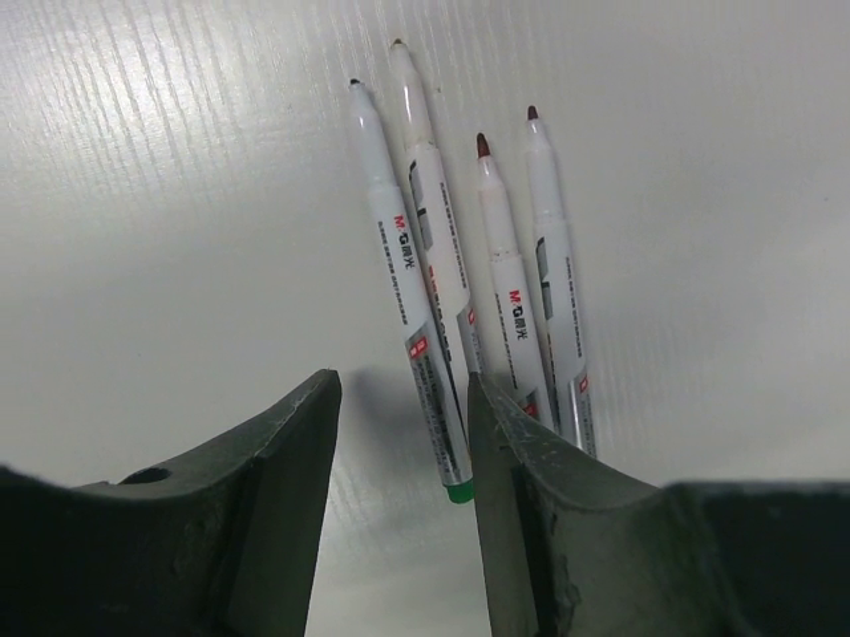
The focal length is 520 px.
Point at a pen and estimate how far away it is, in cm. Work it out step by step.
Location: (438, 401)
Edge pixels: (351, 81), (465, 500)
Size in the image = sqrt((465 - 351)**2 + (500 - 81)**2) = 434 px
True size ~ 13.0 cm
Depth = focal length * true size / size in the image = 520 * 13.0 / 434 = 15.6 cm
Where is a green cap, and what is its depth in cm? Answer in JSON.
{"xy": [461, 494], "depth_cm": 16.6}
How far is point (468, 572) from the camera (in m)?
0.177
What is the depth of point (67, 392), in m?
0.158
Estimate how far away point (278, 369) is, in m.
0.160
